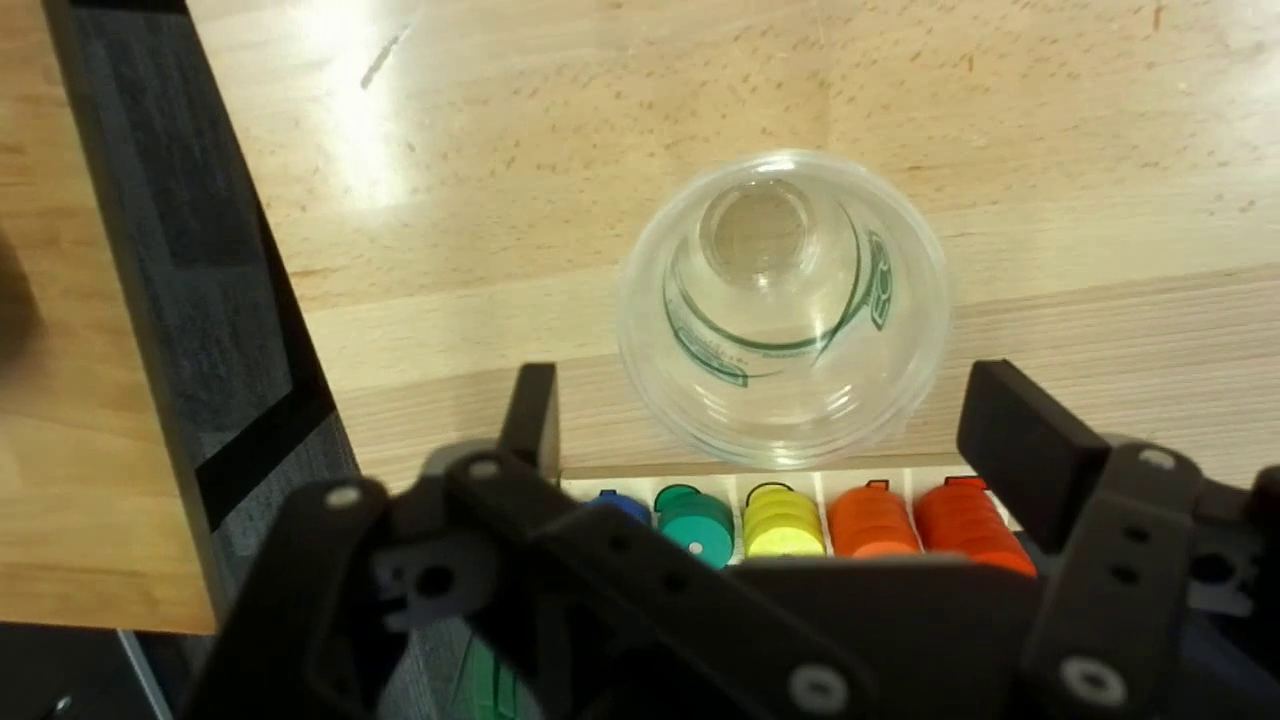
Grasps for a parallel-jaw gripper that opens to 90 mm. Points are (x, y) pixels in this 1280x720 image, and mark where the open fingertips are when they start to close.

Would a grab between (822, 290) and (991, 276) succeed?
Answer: Yes

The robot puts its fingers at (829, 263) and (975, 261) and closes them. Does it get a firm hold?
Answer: Yes

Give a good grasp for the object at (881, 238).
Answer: [[601, 339], [702, 314]]

